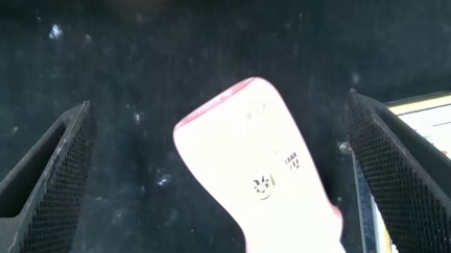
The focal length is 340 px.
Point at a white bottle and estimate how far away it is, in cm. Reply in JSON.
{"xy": [241, 146], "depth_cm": 14.8}
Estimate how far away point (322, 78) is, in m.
0.181
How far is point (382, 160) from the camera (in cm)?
9.5
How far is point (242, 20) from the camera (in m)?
0.172
